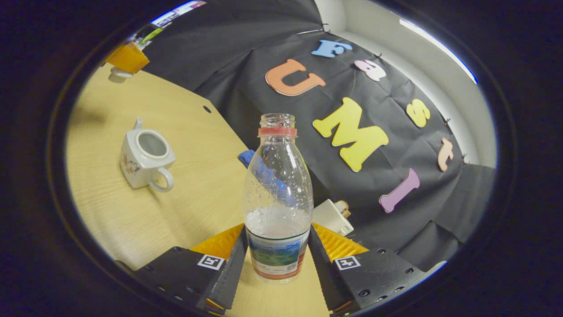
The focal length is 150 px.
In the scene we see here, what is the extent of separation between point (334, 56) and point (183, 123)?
1.143 meters

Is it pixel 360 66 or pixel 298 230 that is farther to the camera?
pixel 360 66

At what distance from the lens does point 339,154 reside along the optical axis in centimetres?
68.2

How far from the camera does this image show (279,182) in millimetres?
95

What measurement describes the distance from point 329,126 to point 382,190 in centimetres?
48.4

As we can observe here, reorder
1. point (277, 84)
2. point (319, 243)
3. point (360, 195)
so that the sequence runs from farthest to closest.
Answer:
point (277, 84) → point (360, 195) → point (319, 243)

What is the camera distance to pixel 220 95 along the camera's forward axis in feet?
2.580

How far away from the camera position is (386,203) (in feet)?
1.952

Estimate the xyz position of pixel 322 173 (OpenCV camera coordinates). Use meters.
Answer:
(0.200, 0.084, 0.677)

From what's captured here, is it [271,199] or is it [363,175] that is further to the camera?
[363,175]

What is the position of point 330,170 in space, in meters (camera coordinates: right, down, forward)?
(0.241, 0.067, 0.675)

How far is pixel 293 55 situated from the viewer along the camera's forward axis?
2.641ft

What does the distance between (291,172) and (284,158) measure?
1.2 centimetres

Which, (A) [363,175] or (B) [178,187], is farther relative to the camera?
(A) [363,175]

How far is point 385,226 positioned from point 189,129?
1.041 meters

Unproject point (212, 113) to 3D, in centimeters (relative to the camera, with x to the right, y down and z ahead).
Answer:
(-35.9, -26.6, 66.3)

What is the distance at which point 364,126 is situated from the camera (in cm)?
68.7

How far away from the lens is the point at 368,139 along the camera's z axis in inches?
26.42

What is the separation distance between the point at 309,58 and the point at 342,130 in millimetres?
685

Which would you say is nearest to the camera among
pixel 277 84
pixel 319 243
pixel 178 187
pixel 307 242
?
pixel 319 243

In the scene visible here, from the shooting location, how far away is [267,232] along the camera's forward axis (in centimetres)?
9.2

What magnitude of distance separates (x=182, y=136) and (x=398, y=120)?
110.4cm

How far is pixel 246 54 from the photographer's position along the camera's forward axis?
77.7 centimetres
